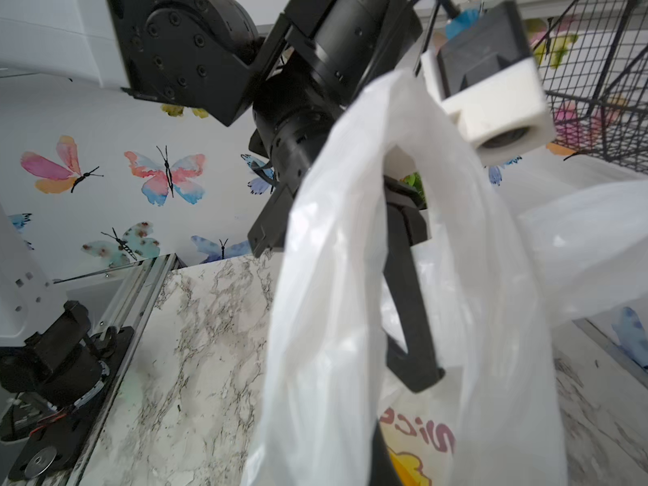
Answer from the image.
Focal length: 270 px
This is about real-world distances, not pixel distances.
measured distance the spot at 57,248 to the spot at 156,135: 0.324 metres.
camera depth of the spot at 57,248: 0.618 metres.
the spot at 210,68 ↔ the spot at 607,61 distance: 0.463 metres.
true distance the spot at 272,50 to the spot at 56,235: 0.707 metres.
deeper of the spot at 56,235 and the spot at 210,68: The spot at 56,235.
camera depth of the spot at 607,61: 0.315 metres.
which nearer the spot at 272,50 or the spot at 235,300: The spot at 272,50.
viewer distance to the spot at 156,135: 0.555 metres.
